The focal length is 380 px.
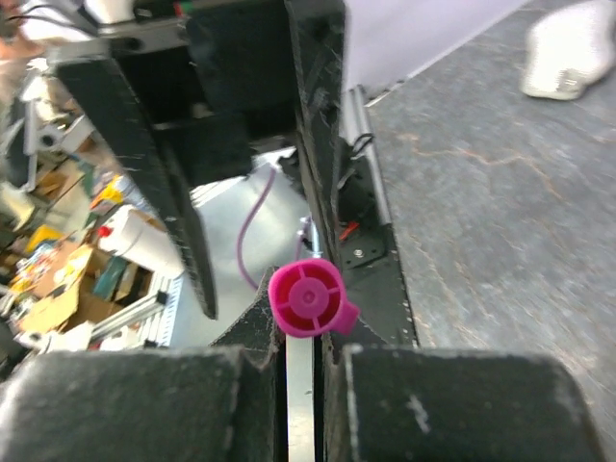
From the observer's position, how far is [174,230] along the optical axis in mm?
162

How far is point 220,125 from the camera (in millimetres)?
171

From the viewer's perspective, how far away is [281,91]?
0.16 metres

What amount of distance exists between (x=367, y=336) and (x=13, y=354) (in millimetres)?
1022

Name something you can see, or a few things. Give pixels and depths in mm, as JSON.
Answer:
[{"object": "pink cap", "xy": [307, 297], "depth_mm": 90}]

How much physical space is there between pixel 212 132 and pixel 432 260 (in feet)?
1.12

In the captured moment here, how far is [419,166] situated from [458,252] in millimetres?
155

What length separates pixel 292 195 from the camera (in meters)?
0.69

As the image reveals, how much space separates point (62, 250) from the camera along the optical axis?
303.0 cm

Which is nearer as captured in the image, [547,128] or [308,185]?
[308,185]

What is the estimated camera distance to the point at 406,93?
633mm

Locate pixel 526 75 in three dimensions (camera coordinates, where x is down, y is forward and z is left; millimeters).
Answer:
(-200, 477, -282)

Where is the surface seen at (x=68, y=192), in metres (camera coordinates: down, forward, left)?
(-0.491, 4.733, 3.016)

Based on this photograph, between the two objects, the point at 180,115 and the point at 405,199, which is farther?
the point at 405,199

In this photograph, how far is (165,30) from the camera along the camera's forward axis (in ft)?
0.44

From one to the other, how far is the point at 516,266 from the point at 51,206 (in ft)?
18.54

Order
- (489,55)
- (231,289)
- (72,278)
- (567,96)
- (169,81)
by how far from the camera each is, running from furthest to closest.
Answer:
(72,278)
(231,289)
(489,55)
(567,96)
(169,81)

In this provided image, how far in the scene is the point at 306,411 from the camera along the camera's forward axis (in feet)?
1.46
